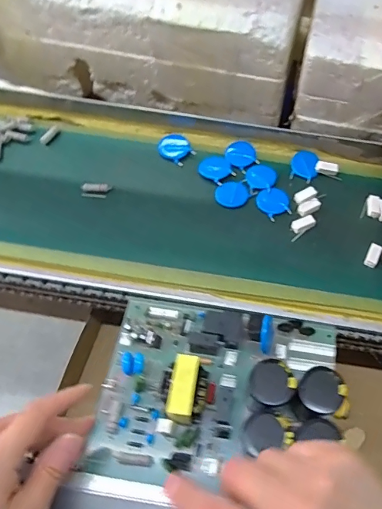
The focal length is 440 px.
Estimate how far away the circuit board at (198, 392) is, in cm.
33.9
